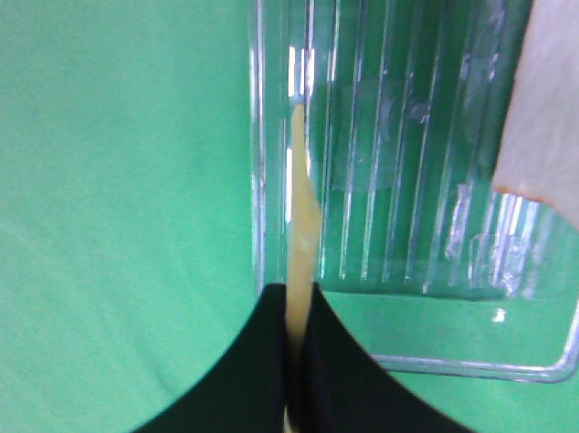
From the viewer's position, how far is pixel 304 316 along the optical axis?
98mm

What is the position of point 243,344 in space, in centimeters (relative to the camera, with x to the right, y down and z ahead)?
(-0.9, 2.4, 8.7)

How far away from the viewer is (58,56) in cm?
19.9

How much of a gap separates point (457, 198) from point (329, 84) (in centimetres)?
8.1

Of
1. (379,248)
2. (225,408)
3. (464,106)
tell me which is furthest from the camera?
(379,248)

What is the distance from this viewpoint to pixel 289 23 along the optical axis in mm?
187

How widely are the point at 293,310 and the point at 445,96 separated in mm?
136

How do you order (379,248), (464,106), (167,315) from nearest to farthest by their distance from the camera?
(464,106) → (379,248) → (167,315)

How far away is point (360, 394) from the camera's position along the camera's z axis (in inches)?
2.77

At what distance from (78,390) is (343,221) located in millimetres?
190

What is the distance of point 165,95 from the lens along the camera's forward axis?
203 millimetres

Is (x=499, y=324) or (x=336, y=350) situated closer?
(x=336, y=350)

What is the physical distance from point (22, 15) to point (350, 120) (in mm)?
150

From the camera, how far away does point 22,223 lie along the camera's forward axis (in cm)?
23.5

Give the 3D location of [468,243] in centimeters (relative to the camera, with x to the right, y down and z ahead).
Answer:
(8.7, 1.3, 22.2)

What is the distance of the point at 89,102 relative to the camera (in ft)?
0.679

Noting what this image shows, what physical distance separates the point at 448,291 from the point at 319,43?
13.8cm

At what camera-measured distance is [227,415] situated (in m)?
0.065

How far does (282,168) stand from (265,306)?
0.119m

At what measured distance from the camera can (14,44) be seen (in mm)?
198

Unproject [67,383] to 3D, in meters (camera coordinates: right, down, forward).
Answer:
(-0.132, 0.099, 0.274)

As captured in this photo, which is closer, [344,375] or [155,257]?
[344,375]

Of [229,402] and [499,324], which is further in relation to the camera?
[499,324]
